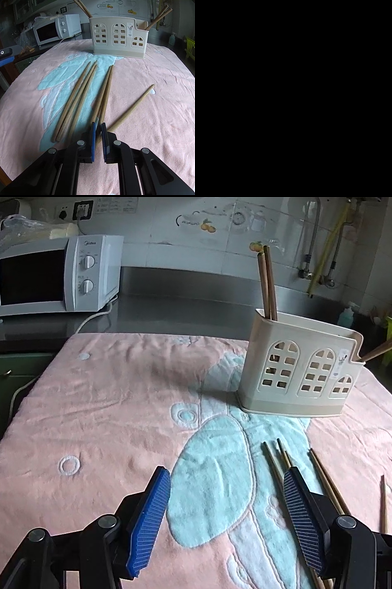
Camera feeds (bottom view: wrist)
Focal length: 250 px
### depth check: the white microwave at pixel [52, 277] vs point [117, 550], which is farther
Measured from the camera, the farther of the white microwave at pixel [52, 277] and point [117, 550] is the white microwave at pixel [52, 277].

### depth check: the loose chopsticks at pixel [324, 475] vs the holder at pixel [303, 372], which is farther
Measured from the camera, the farther of the loose chopsticks at pixel [324, 475] and the holder at pixel [303, 372] is the holder.

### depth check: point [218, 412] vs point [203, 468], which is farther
Measured from the camera, the farther of point [218, 412] and point [203, 468] is point [218, 412].

